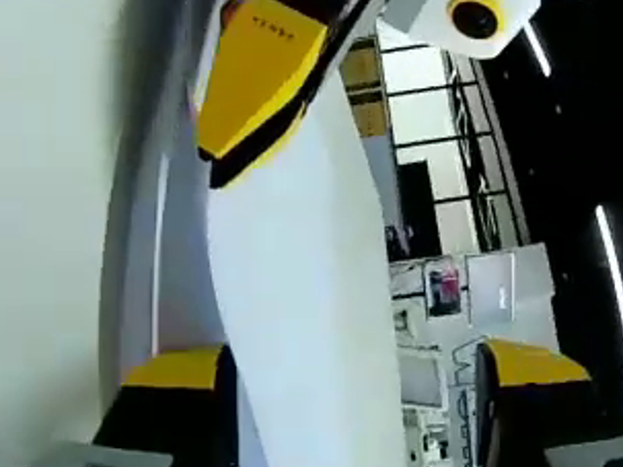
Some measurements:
the point at (66, 422) distance to camera (centimeters) ... 8.8
the point at (210, 210) distance to camera (centimeters) ... 15.7
the point at (574, 373) distance to camera (centimeters) ... 8.1
the point at (200, 214) distance to camera (centimeters) ... 14.8
the point at (461, 70) distance to camera (centimeters) ... 563.0
the point at (566, 449) distance to camera (centimeters) ... 5.8
the point at (523, 309) camera range (centimeters) ... 495.5
the point at (574, 373) distance from the point at (461, 70) (centimeters) ... 636.9
